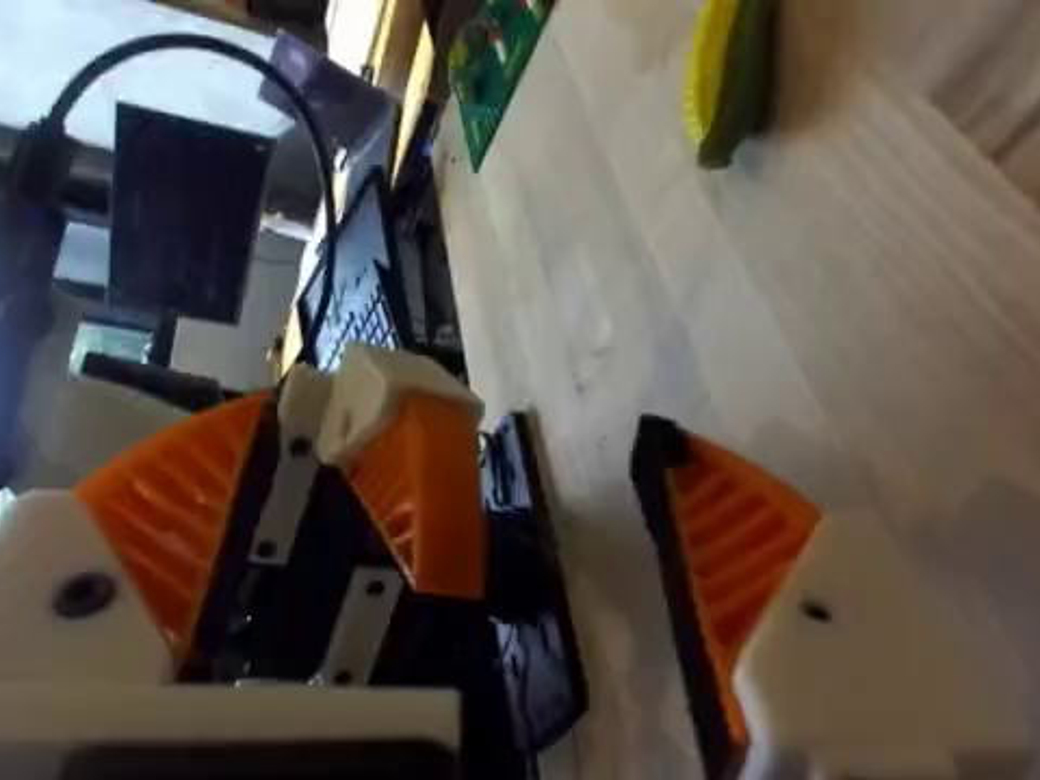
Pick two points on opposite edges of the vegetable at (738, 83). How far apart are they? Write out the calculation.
Actual size ≈ 3.7 cm
Edges: (685, 80), (771, 86)
Size in the image = √((771 - 685)² + (86 - 80)²) = 86 px
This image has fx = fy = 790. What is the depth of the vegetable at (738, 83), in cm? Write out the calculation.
Distance from the camera = focal length × actual size / size in the image = 790 × 3.7 / 86 = 34.0 cm
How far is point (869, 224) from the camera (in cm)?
28.1
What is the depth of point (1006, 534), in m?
0.219
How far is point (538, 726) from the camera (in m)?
0.427
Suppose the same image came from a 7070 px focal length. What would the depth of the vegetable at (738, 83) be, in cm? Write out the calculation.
Distance from the camera = focal length × actual size / size in the image = 7070 × 3.7 / 86 = 304.2 cm
